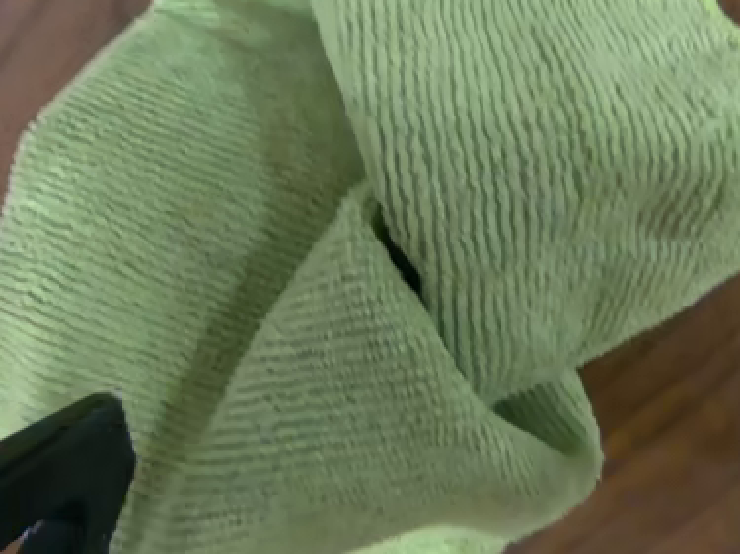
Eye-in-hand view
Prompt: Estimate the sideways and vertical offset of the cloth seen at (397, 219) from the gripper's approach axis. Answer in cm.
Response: Left 0.5 cm, up 3.1 cm

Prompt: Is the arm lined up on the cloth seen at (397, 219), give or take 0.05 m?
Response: Yes

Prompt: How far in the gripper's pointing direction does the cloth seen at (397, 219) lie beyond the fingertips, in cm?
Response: 1.4 cm

